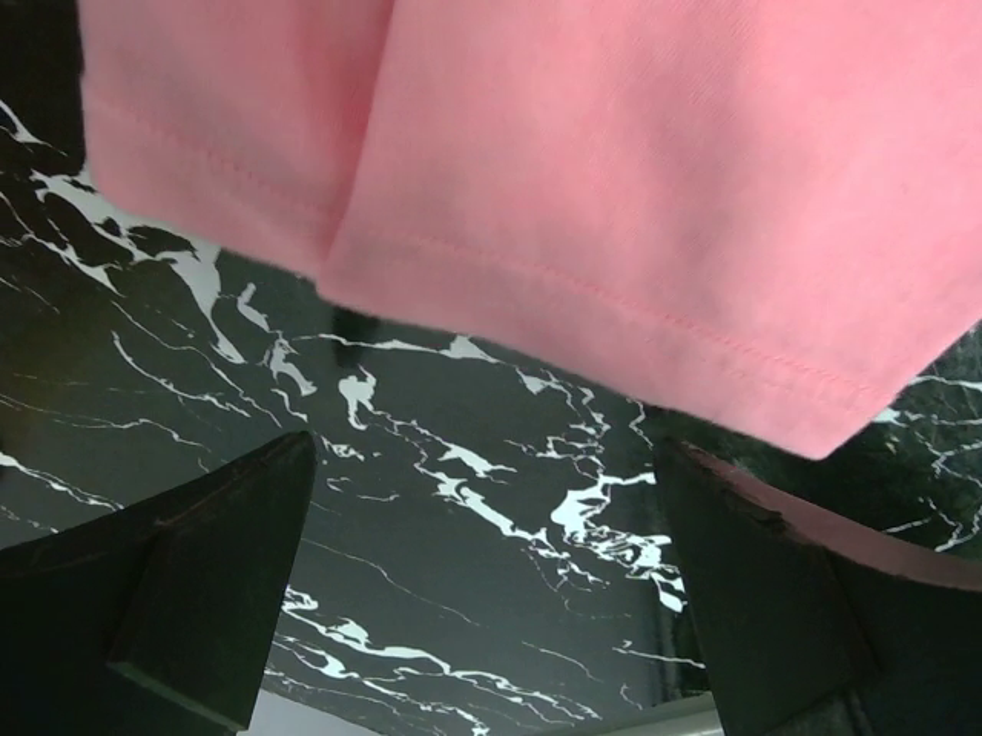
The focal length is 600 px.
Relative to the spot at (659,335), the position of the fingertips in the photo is lower.
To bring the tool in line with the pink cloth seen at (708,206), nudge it right.
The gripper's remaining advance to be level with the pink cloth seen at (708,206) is 12mm.
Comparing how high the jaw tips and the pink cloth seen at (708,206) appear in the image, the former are lower.
